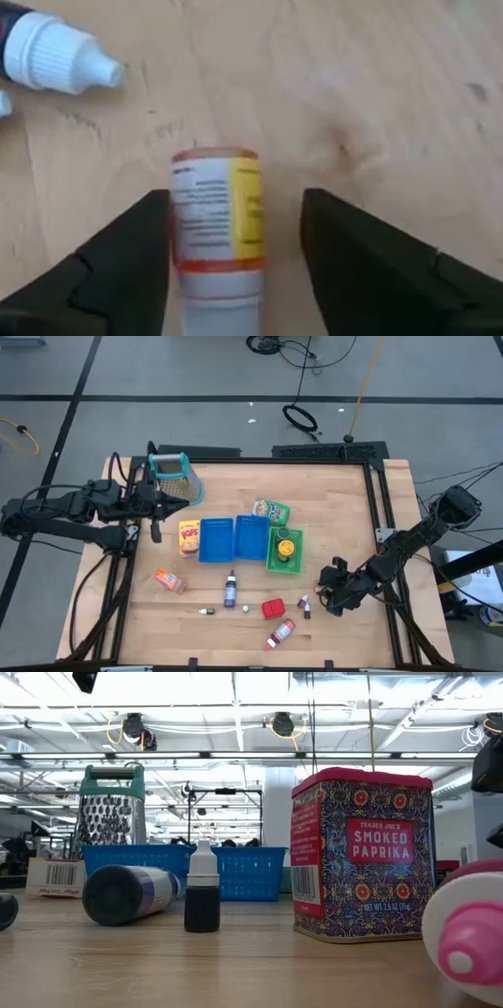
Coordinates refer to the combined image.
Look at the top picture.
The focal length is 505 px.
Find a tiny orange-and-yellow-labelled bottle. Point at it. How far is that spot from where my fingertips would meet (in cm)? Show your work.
Where the fingertips would meet: pixel (235, 208), depth: about 10.9 cm
Tiny orange-and-yellow-labelled bottle: pixel (216, 219), depth: about 9.6 cm
Forward = object depth - fingertip depth = 9.6 - 10.9 = -1.3 cm
Right of the fingertips: about -0.5 cm
Down from the fingertips: about 0.0 cm
Total distance = sqrt(forward^2 + right^2 + down^2) = sqrt((-1.3)^2 + (-0.5)^2 + 0.0^2) = 1.4 cm
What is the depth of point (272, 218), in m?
0.110
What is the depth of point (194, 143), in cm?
11.6
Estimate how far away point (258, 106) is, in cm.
11.6
